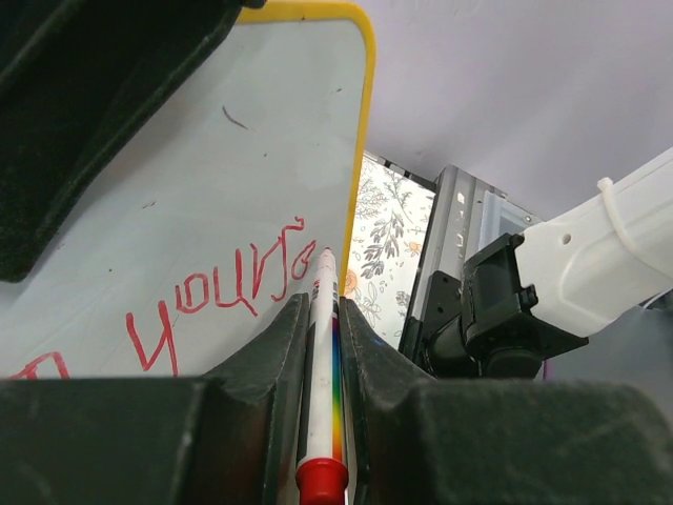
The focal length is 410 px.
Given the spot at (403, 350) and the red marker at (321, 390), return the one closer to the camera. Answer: the red marker at (321, 390)
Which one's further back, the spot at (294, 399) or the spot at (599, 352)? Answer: the spot at (599, 352)
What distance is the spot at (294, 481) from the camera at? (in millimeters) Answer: approx. 80 mm
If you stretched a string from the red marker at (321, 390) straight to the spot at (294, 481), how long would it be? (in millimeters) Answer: approx. 20 mm
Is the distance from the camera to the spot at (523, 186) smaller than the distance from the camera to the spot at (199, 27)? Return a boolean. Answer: false
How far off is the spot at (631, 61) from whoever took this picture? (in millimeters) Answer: approx. 420 mm
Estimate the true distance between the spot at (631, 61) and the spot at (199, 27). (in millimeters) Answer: approx. 499 mm
